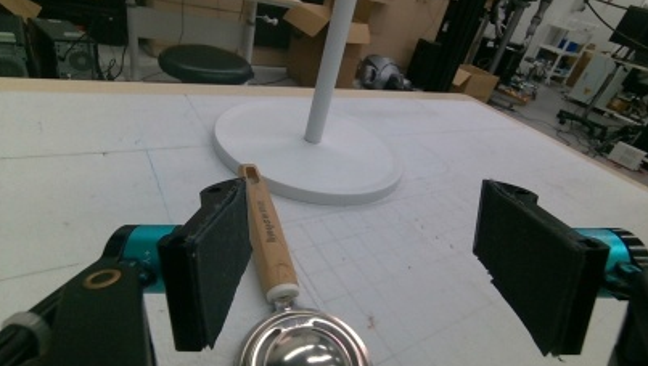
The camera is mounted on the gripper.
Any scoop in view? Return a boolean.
true

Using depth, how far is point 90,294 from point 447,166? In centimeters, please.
~42.1 cm

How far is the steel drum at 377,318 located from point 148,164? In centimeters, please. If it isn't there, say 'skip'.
skip

